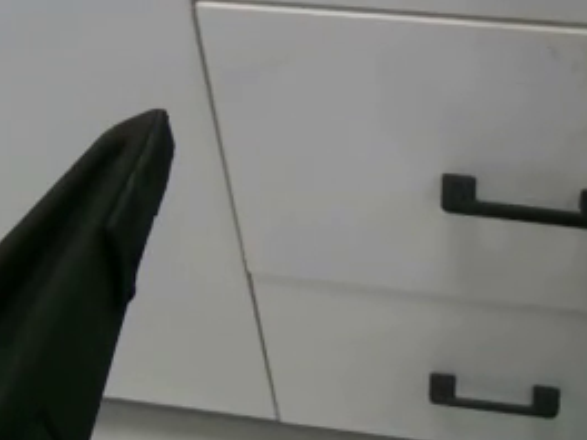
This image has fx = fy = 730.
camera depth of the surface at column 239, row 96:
16 inches
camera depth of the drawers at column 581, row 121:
14 inches
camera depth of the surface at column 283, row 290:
21 inches
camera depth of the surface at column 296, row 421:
26 inches
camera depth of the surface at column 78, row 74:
17 inches
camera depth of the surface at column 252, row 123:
17 inches
